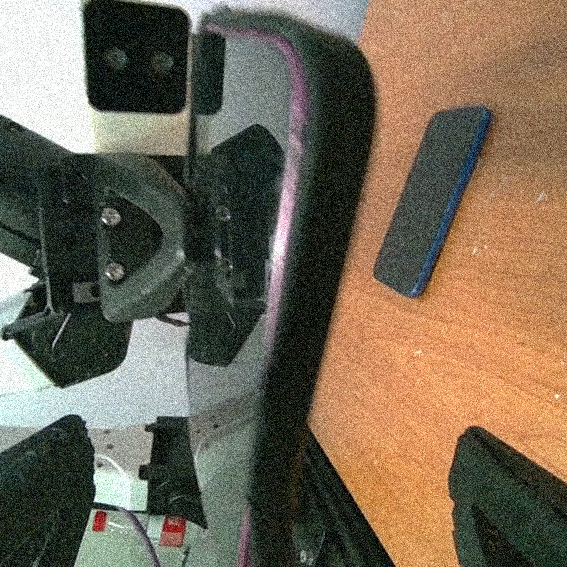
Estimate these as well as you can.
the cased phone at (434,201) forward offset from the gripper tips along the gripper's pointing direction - 26.7 centimetres
